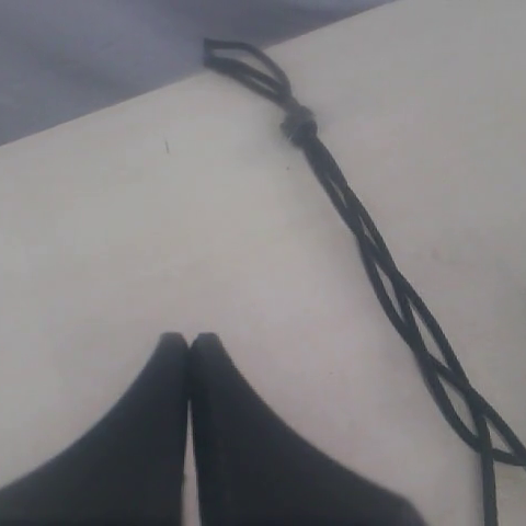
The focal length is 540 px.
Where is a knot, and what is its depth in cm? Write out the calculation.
Location: (299, 125)
Endpoints: (285, 134), (310, 110)
Span in pixels = sqrt((310 - 285)**2 + (134 - 110)**2) = 35 px
Physical span ~ 3.4 cm
Distance from the camera = focal length * physical span / span in pixels = 540 * 3.4 / 35 = 52.5 cm
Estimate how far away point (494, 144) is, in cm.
46.6
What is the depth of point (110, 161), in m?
0.53
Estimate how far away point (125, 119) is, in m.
0.56
